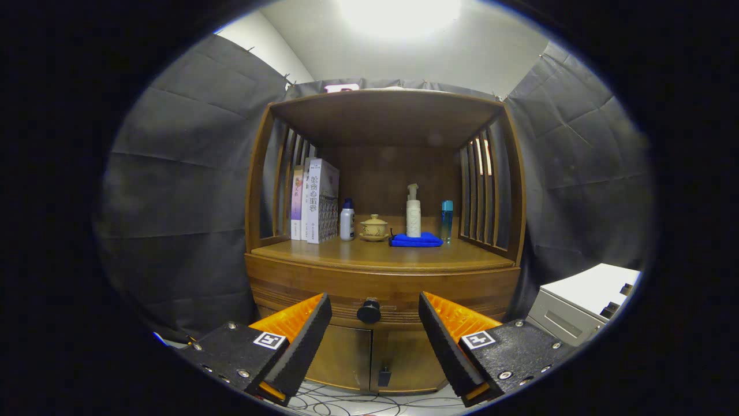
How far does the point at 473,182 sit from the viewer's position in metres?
0.538

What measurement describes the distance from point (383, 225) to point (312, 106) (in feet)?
1.340

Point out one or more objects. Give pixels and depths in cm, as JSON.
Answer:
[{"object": "countertop stand books", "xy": [314, 202], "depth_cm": 49.1}, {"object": "round dark knob", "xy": [369, 312], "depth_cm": 25.0}, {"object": "pump bottle", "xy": [413, 212], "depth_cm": 56.9}, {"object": "lidded ceramic pot", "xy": [374, 228], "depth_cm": 53.0}, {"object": "small white bottle", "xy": [347, 221], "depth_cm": 54.7}, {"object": "blue tube", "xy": [447, 219], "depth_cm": 55.4}]

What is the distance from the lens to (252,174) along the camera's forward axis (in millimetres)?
332

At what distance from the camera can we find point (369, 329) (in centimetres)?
28.6

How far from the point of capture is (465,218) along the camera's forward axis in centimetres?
60.0

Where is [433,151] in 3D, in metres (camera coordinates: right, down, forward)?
(0.228, -0.282, 0.665)

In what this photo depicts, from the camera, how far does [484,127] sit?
1.307 feet

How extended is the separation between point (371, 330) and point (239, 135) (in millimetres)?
1176

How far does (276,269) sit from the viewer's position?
307 millimetres

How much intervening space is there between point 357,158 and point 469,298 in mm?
635

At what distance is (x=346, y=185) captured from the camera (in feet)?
2.290

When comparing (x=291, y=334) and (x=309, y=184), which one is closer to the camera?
(x=291, y=334)

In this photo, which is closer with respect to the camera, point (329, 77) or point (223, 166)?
point (223, 166)

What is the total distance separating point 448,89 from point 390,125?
102.2cm

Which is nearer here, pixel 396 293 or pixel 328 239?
pixel 396 293

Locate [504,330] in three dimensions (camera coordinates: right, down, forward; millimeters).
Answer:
(62, 63, 56)

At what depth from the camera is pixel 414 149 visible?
0.670m
